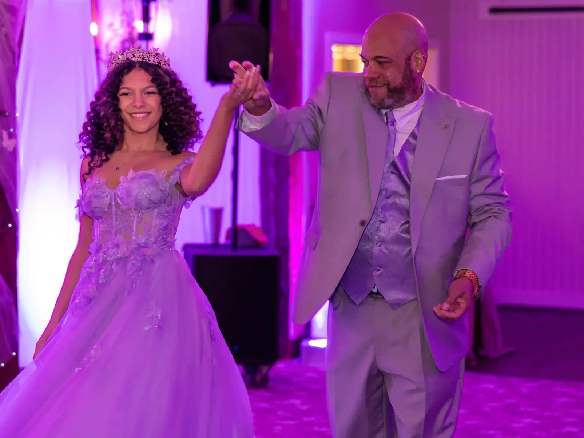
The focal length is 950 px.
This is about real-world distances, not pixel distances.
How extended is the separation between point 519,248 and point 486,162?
19.6 ft

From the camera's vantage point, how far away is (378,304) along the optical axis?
110 inches

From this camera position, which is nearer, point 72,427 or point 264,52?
point 72,427

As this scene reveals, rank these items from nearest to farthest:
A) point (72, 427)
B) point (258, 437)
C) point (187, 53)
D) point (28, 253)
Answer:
point (72, 427)
point (258, 437)
point (28, 253)
point (187, 53)

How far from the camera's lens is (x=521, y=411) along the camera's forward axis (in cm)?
496

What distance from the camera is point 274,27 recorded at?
6068 millimetres

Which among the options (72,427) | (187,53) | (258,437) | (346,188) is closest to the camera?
(72,427)

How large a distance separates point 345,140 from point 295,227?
10.9 feet

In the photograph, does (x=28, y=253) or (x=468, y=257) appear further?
(x=28, y=253)

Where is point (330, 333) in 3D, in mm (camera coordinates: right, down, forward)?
(120, 360, 3001)

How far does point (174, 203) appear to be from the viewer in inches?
108

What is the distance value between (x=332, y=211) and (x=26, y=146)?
283cm

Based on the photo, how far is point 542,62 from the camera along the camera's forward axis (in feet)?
27.9

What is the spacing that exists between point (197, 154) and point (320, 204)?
1.40 feet

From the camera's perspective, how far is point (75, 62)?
5009 millimetres

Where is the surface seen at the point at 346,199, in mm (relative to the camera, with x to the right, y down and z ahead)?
(158, -57, 2764)

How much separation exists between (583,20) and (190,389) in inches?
269

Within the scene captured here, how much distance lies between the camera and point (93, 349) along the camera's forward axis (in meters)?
2.49

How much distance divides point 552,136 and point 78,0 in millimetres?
5160

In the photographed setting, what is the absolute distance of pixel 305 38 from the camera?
640 cm

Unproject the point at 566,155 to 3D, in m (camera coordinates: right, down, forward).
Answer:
(2.41, -0.56, 8.49)

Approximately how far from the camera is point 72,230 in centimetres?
518

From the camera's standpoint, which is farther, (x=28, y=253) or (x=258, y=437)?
(x=28, y=253)
